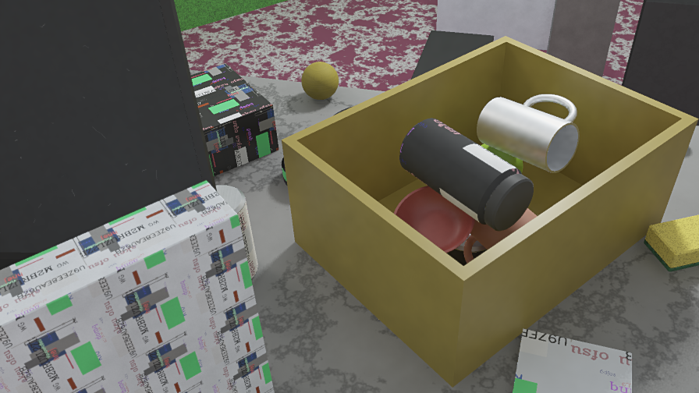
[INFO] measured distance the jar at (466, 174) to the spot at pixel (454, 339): 174 millimetres
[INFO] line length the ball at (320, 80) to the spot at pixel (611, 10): 1582 millimetres
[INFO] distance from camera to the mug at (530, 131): 812 millimetres
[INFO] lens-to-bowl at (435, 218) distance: 780 millimetres
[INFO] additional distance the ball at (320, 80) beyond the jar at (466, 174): 423 millimetres
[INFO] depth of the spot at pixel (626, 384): 683 millimetres
